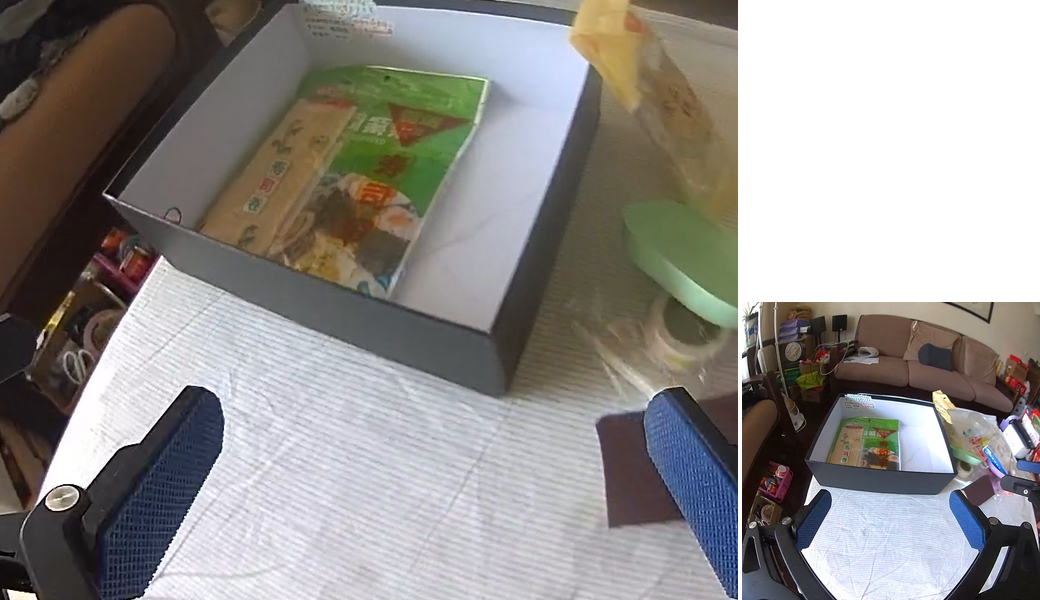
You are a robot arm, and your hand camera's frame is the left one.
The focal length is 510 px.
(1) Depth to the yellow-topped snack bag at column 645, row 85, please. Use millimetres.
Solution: Close to 295 millimetres.
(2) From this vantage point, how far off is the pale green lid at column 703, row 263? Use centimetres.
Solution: Somewhere near 27.2 centimetres.
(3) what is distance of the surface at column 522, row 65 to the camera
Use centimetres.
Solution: Around 40.1 centimetres.
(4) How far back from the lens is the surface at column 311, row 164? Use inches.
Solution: About 18.4 inches from the camera.
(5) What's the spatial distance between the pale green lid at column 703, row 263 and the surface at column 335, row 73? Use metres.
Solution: About 0.414 metres, straight-line.
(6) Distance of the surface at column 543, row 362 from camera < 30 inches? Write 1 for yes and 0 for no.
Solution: 1
